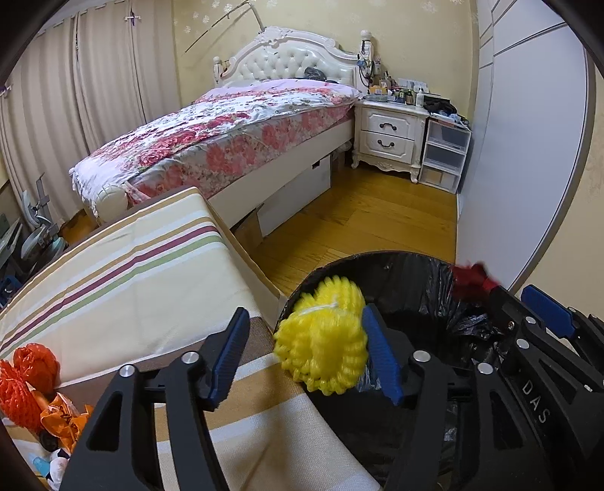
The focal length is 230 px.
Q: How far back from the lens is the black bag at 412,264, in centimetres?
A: I'd say 28.4 centimeters.
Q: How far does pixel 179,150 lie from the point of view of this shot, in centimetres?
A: About 56.6 centimeters.
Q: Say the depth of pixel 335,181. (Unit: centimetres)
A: Estimated at 159.0 centimeters.
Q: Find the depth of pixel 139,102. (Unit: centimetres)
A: 179.5 centimeters or so.
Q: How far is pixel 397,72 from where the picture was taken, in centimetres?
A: 136.3 centimeters, roughly.
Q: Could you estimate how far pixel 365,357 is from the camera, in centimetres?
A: It's about 10.6 centimeters away.
